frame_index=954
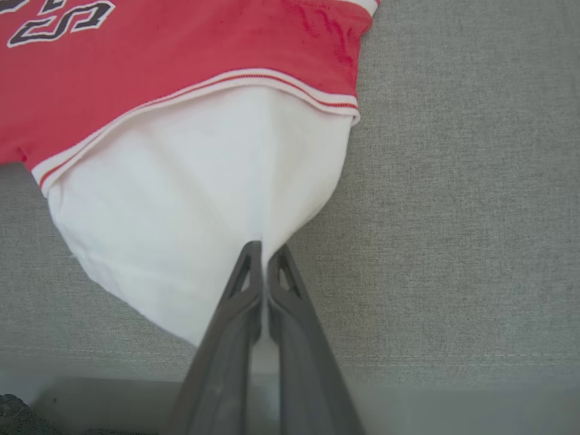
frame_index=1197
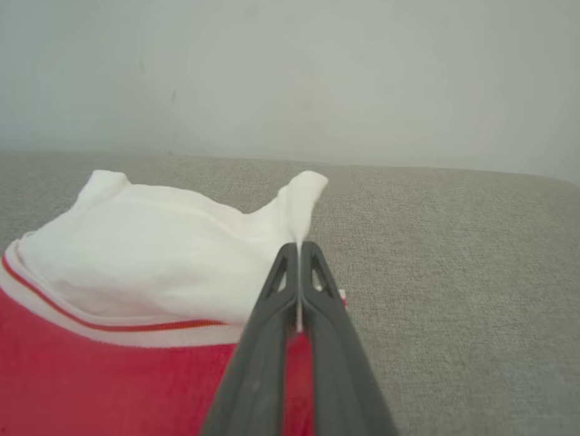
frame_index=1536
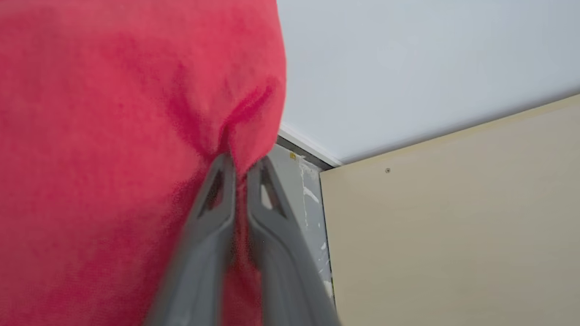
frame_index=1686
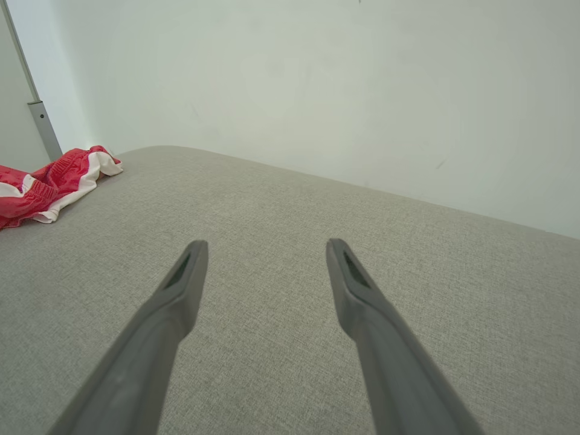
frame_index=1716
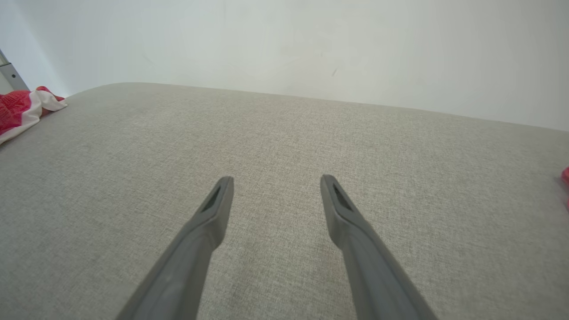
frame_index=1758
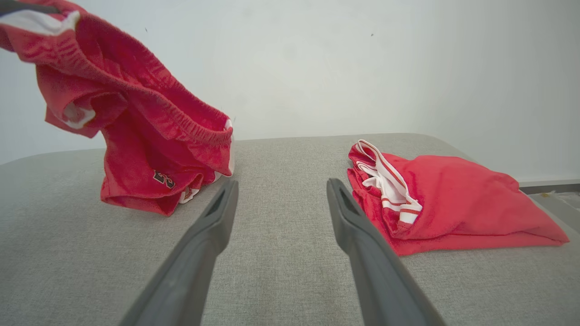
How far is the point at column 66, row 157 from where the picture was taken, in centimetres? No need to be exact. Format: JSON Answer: {"answer_cm": 44}
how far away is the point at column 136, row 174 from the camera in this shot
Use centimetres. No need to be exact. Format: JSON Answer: {"answer_cm": 23}
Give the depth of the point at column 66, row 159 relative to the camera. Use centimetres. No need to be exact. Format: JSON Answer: {"answer_cm": 44}
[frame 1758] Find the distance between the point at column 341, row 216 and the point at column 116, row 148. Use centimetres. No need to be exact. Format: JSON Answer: {"answer_cm": 24}
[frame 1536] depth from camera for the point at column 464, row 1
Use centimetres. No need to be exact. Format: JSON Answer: {"answer_cm": 55}
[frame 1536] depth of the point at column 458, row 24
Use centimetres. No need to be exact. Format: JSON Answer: {"answer_cm": 59}
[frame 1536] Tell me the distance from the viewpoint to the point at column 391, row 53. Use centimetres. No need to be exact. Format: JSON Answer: {"answer_cm": 64}
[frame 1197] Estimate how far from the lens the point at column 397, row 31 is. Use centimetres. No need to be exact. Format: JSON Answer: {"answer_cm": 34}
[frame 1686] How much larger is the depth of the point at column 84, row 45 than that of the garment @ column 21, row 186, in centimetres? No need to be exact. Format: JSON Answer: {"answer_cm": 51}
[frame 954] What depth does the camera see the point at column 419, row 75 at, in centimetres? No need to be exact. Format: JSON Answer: {"answer_cm": 17}
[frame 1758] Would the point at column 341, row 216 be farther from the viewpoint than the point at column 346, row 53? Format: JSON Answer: {"answer": false}
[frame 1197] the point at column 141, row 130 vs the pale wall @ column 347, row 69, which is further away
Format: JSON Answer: {"answer": "point at column 141, row 130"}
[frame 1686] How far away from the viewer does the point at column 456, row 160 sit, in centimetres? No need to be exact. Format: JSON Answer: {"answer_cm": 51}
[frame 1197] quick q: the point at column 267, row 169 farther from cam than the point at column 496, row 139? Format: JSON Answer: {"answer": false}
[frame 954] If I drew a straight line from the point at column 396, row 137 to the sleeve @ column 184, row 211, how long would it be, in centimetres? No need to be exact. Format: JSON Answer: {"answer_cm": 11}
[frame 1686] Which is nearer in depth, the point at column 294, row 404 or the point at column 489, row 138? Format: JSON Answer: {"answer": "point at column 294, row 404"}
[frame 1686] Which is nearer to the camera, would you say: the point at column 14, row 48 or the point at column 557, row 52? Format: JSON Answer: {"answer": "point at column 557, row 52"}
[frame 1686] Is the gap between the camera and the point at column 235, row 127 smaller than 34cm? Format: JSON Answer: {"answer": false}
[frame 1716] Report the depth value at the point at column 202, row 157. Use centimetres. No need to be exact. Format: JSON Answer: {"answer_cm": 22}
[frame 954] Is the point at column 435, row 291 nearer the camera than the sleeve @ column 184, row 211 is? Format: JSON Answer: {"answer": false}
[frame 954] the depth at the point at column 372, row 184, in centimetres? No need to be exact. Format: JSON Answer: {"answer_cm": 17}
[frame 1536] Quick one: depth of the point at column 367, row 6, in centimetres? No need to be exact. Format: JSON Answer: {"answer_cm": 56}
